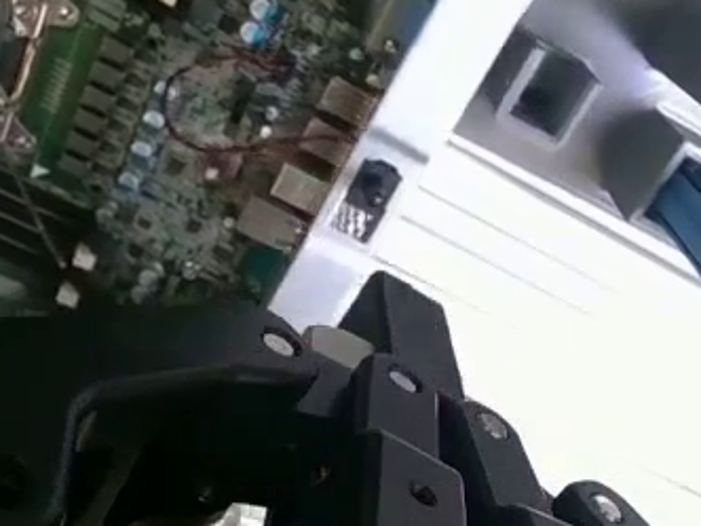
Seen from the camera, the spot at pixel (602, 13) lies at a depth of 13.3 inches.
The spot at pixel (172, 140) has a depth from the camera of 13.5 inches.
The estimated depth of the spot at pixel (315, 121) from the camera is 12.8 inches.
Of the spot at pixel (43, 13) and the spot at pixel (670, 320), the camera is farther from the spot at pixel (670, 320).
The spot at pixel (98, 220) appears at a camera distance of 14.1 inches.
